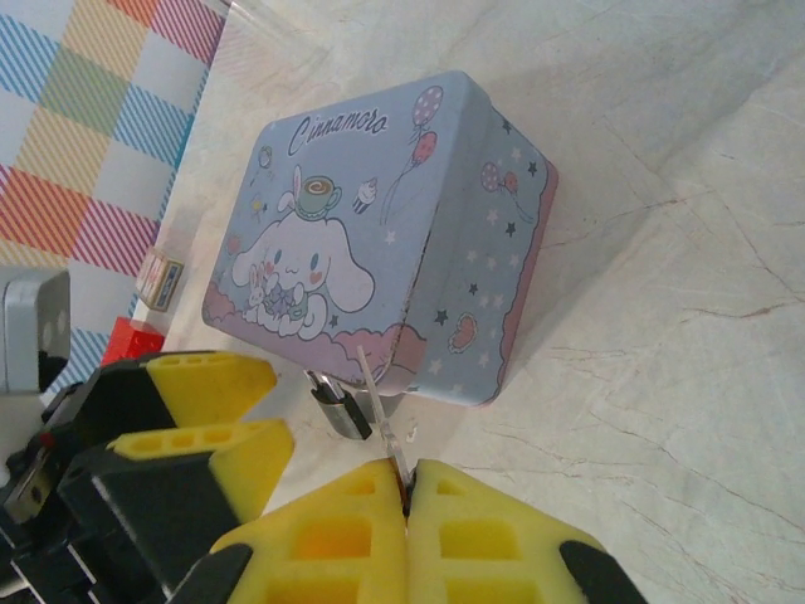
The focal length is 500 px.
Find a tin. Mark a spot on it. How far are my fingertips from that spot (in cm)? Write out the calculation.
Where the fingertips would meet: at (404, 490), depth ≈ 9.3 cm
Tin: at (415, 201), depth ≈ 18.6 cm
Ahead = object depth - fingertip depth = 18.6 - 9.3 = 9.3 cm
Right of the fingertips ≈ 0.6 cm
Down from the fingertips ≈ -7.3 cm
Distance = √(ahead² + right² + down²) = √(9.3² + 0.6² + (-7.3)²) = 11.8 cm
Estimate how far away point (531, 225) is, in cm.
22.2
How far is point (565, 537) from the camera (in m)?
0.065
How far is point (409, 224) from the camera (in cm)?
18.5
